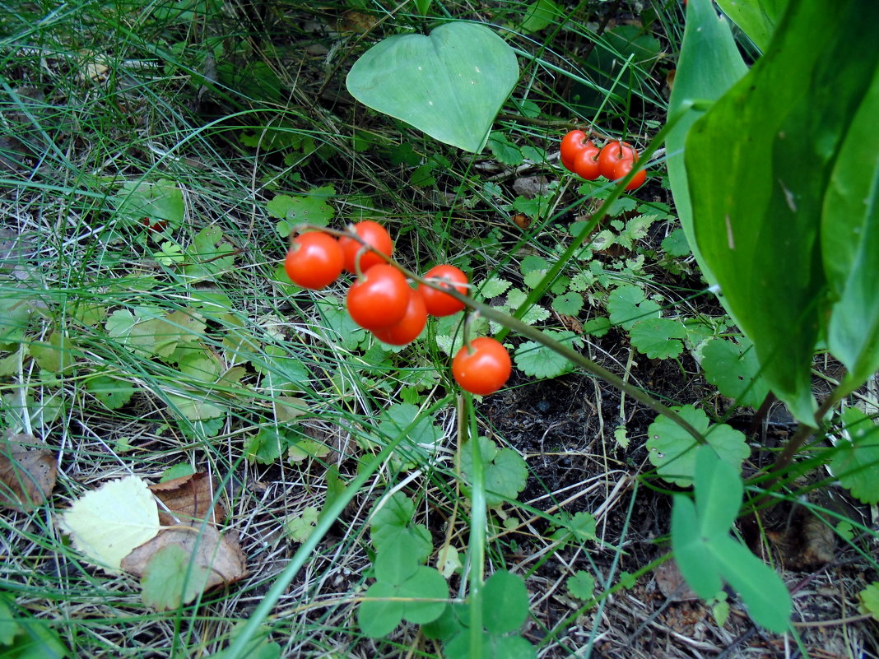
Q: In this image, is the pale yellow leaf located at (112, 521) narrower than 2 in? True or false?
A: True.
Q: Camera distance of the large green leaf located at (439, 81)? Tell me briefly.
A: Approximately 7.7 in.
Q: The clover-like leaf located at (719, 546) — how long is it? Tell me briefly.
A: 1.4 in end to end.
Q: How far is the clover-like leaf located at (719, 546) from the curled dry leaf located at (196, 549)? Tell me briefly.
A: Straight line: 4.3 in.
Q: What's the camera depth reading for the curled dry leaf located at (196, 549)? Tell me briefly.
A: Looks like 6.2 in.
